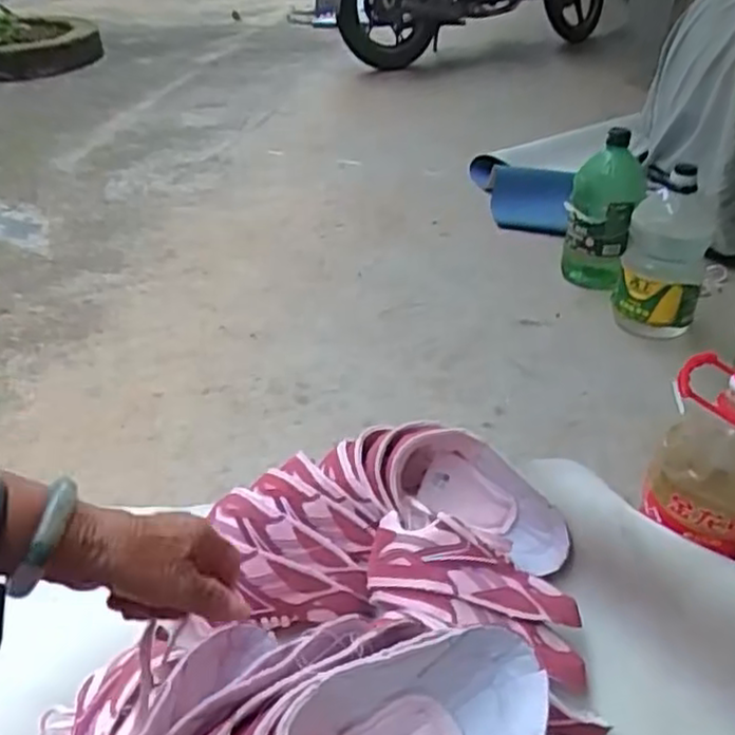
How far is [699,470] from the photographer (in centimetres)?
82.3

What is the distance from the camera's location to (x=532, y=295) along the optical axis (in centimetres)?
165.6

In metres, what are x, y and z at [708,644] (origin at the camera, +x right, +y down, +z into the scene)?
(0.364, 0.296, 0.797)

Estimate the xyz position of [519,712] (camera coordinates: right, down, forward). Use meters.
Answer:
(0.111, 0.253, 0.546)

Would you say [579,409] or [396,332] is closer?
[579,409]

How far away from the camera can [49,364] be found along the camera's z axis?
4.786ft

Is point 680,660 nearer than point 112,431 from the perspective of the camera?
Yes

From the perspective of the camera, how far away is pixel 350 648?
51.8 cm

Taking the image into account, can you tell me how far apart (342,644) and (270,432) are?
2.568 ft

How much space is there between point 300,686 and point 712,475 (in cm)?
55.0

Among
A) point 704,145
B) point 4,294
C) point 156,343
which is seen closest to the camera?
point 156,343

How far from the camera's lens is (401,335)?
1572mm

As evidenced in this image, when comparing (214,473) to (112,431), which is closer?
(214,473)

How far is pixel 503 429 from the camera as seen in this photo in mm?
1295

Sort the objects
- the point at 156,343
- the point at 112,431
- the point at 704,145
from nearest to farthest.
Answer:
1. the point at 112,431
2. the point at 156,343
3. the point at 704,145

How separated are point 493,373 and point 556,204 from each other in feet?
2.921

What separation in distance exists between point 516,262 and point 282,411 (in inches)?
27.76

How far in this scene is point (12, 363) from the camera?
1.435m

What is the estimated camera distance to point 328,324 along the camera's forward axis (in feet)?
5.238

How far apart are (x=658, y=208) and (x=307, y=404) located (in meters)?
0.788

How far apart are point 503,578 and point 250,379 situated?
27.52 inches

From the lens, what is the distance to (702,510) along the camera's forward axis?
0.834 meters

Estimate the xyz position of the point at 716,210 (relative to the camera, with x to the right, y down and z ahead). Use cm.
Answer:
(82.9, -37.2, 176.9)
